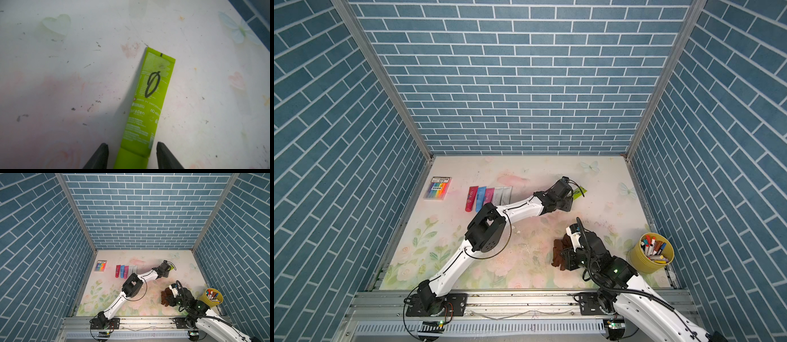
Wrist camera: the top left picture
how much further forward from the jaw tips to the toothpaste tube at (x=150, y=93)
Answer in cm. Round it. ~4 cm
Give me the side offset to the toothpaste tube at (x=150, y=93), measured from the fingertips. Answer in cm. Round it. Right 2 cm
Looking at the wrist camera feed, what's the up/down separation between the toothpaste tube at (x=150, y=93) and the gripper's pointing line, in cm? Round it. Up 3 cm
